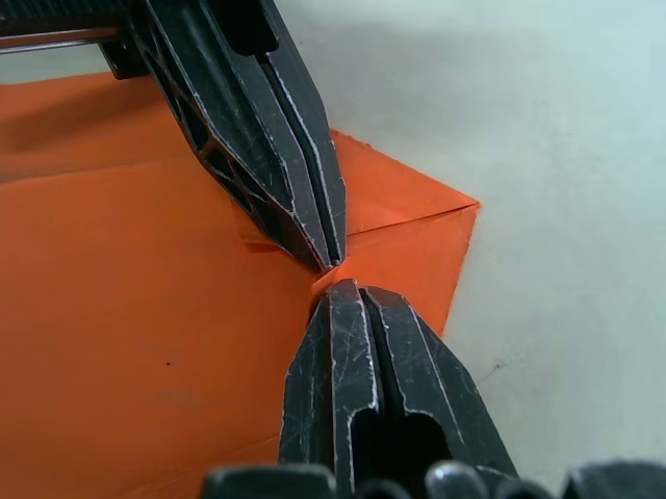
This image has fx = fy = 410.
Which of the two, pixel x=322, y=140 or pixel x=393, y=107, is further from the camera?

Pixel x=393, y=107.

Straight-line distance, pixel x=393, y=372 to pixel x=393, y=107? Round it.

Roughly 0.12 meters.

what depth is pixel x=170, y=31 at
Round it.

Roughly 0.09 meters.

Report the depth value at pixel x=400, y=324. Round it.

Roughly 0.07 meters.

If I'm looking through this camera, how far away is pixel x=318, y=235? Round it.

Roughly 0.10 meters.

